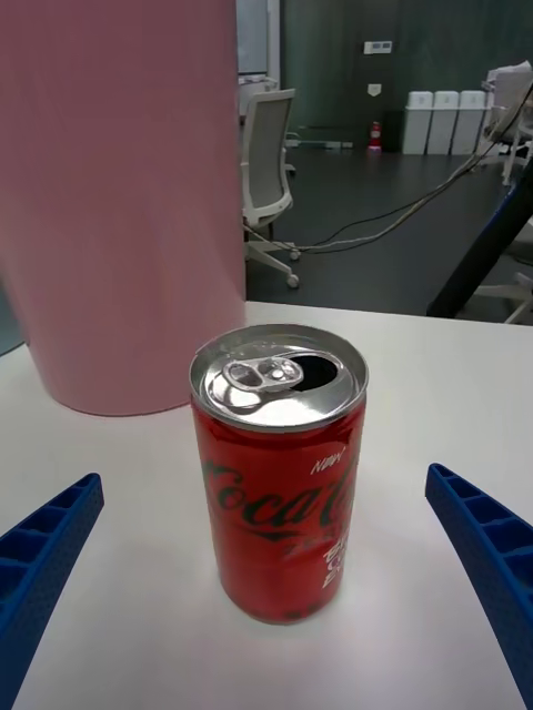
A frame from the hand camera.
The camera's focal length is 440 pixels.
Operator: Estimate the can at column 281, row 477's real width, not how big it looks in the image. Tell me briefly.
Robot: It's about 47mm across.
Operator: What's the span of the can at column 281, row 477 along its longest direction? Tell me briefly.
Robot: It measures roughly 111mm.
